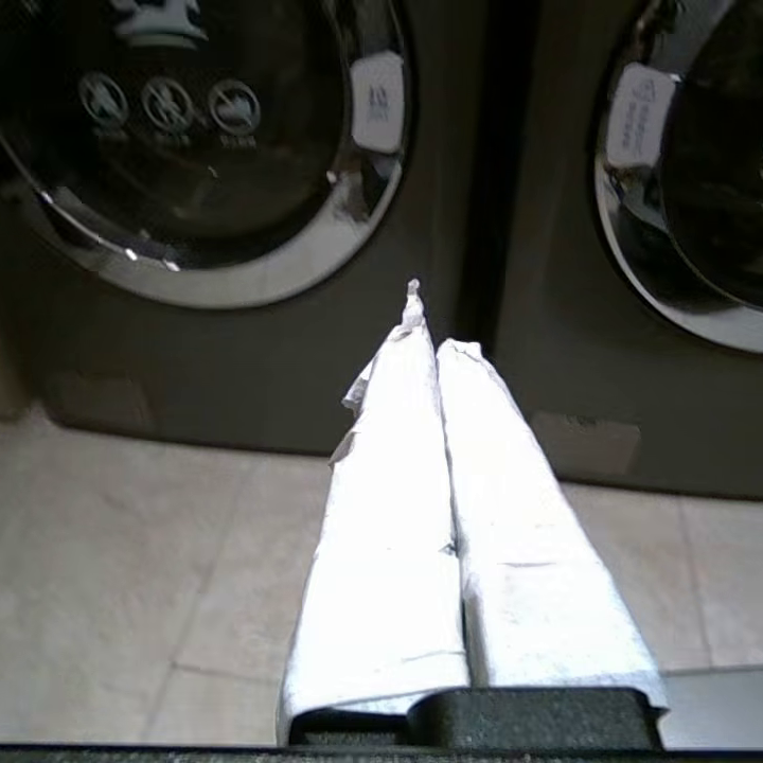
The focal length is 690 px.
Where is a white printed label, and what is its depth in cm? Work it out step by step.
Position in the image: (645, 91)
Edge pixels: (626, 166), (650, 68)
Size in the image = sqrt((650 - 626)^2 + (166 - 68)^2) = 101 px
True size: about 9.7 cm
Depth = focal length * true size / size in the image = 690 * 9.7 / 101 = 66.3 cm
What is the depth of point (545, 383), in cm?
95.5
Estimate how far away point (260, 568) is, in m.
0.981
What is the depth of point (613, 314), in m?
0.861
